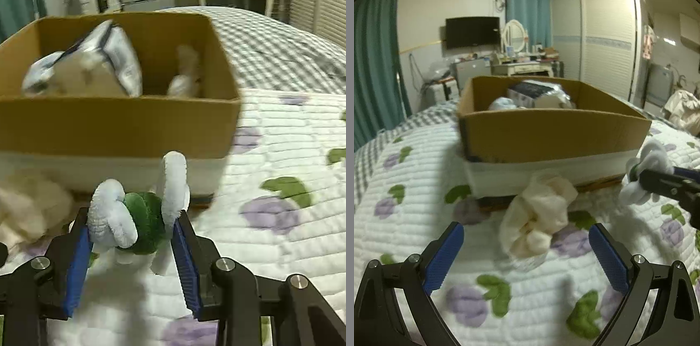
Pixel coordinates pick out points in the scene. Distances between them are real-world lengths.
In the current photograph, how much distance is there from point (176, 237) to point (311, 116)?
266 millimetres

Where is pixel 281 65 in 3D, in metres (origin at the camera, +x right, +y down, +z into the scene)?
(0.180, -0.163, 0.356)

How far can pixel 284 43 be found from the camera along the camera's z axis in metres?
0.38

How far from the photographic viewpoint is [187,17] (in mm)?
249

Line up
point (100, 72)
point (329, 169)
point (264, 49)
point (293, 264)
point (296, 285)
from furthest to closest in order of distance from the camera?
point (264, 49) > point (329, 169) > point (100, 72) > point (293, 264) > point (296, 285)

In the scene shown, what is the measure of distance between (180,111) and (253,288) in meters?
0.10

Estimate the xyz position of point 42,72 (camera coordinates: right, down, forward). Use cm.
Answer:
(-11.6, -9.0, 19.5)

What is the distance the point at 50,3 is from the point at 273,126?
2006 millimetres

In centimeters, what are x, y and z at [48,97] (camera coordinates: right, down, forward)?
(-6.8, -4.1, 12.5)

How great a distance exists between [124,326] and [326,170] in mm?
209

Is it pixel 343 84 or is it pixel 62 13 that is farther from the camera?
pixel 62 13

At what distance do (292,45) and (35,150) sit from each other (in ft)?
1.42

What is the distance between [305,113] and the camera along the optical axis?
28.6 cm

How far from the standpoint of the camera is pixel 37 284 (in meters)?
0.06

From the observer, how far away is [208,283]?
0.07 m

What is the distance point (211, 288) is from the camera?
0.238 feet

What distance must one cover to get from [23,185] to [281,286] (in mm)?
173

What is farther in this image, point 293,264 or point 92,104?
point 293,264

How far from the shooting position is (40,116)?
0.436 ft

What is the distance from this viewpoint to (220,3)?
6.060 ft

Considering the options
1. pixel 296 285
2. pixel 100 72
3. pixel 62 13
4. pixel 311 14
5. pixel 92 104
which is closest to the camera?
pixel 296 285

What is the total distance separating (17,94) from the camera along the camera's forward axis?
228mm

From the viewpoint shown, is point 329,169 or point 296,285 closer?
point 296,285
